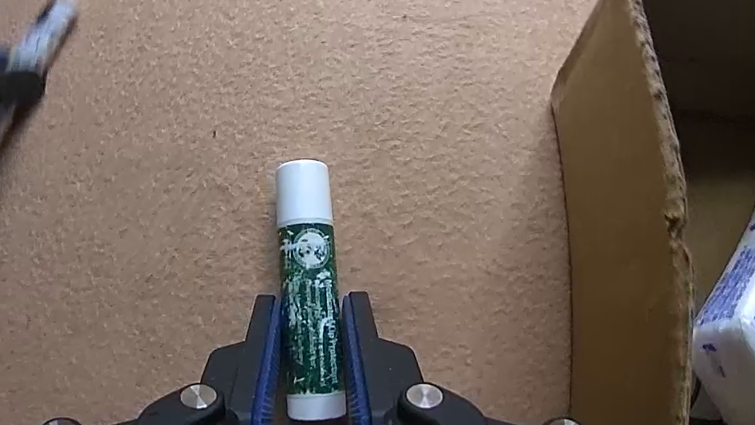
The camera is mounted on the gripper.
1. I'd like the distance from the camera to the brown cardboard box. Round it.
17 cm.
